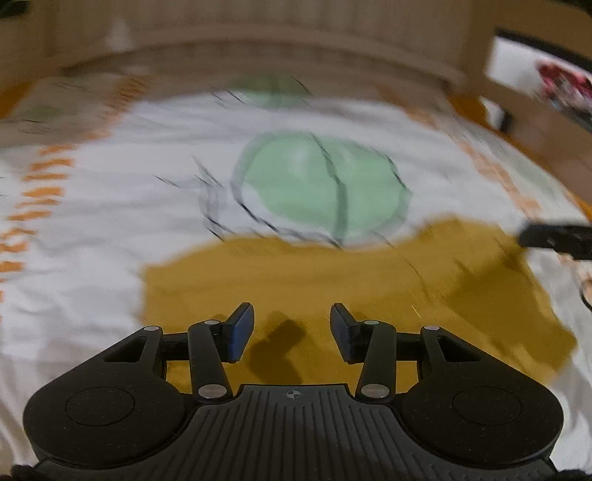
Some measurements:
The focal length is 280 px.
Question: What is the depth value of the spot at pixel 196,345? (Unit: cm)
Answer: Approximately 8.4 cm.

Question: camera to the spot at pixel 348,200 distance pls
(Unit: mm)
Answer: About 321 mm.

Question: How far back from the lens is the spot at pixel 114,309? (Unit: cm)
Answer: The camera is 18.3 cm from the spot at pixel 114,309.

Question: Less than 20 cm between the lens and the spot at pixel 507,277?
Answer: No

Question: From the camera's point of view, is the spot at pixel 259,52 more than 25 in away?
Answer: Yes

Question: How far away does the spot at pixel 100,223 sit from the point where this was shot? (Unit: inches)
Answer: Looks like 9.8 in.

